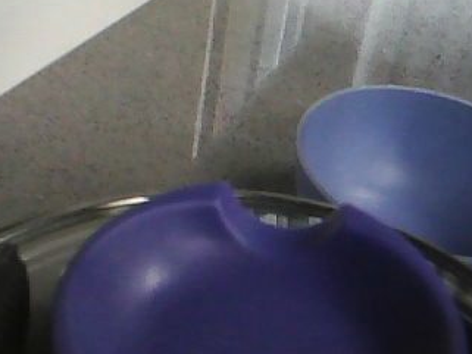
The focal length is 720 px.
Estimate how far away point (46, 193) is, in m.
0.41
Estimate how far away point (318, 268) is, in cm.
10.9
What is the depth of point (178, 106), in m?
0.50
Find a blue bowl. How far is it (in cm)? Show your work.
Location: (230, 344)
Opposite edges: (55, 329), (463, 329)
Span in pixels = 463 − 55 = 408 px
Real span ≈ 5.3 cm
Distance = focal length × real span / span in pixels = 720 × 5.3 / 408 = 9.4 cm
